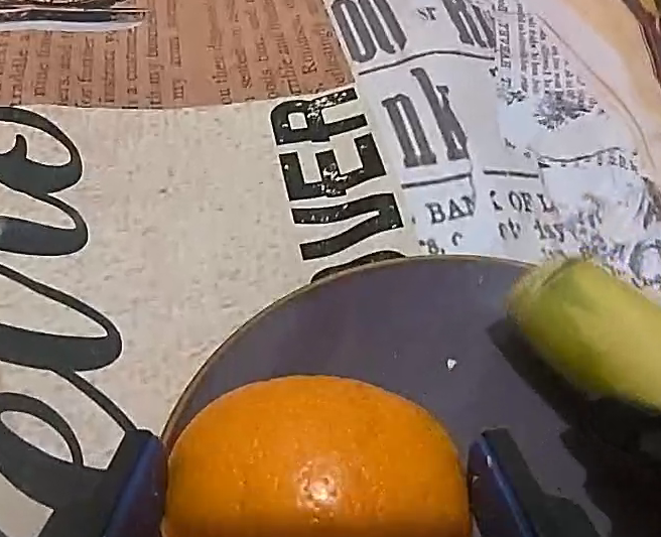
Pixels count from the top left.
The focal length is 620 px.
> At what distance from the camera does the round orange near [315, 501] appear?
A: 5.2 centimeters
B: 19.4 centimeters
C: 10.1 centimeters
D: 2.7 centimeters
C
> Between the dark purple plate near [320, 319] and the tablecloth near [79, 198], how far is it?
A: 6.5 centimeters
B: 11.4 centimeters
C: 3.7 centimeters
D: 2.1 centimeters
B
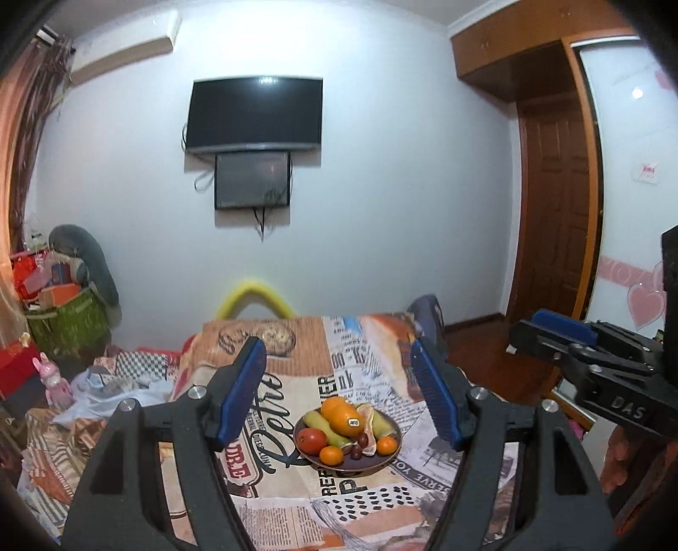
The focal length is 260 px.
> At what distance from the camera does the newspaper-print tablecloth near [297, 373] appear?
A: 60.7 centimeters
B: 274.1 centimeters
C: 129.0 centimeters
A
> Between the newspaper-print tablecloth near [297, 373] and the red tomato near [312, 439], how far is it?
A: 17.0 centimeters
B: 40.5 centimeters
C: 11.0 centimeters
D: 26.2 centimeters
D
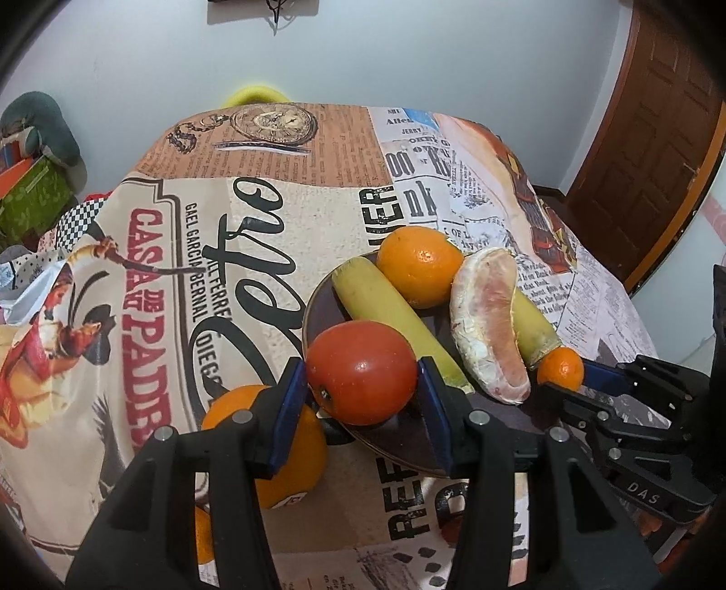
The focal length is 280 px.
> At what distance from the camera does the tomato near [361, 372] appear?
A: 4.7 centimeters
B: 7.0 centimeters
C: 10.4 centimeters
C
> Between the tomato near [361, 372] and the surface at [270, 381], how far is it?
A: 14.8 centimeters
B: 26.1 centimeters
C: 8.4 centimeters
C
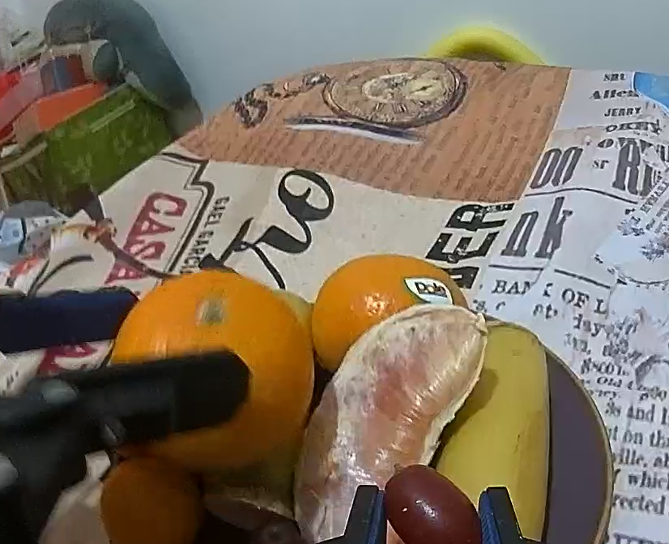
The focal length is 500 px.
> At what distance from the camera does the peeled grapefruit near [394, 397] appear?
A: 15.4 centimeters
B: 31.7 centimeters
A
> Between the peeled grapefruit near [394, 397] and the dark red grape near [434, 515], how far is it?
A: 3.5 centimeters
B: 5.4 centimeters
B
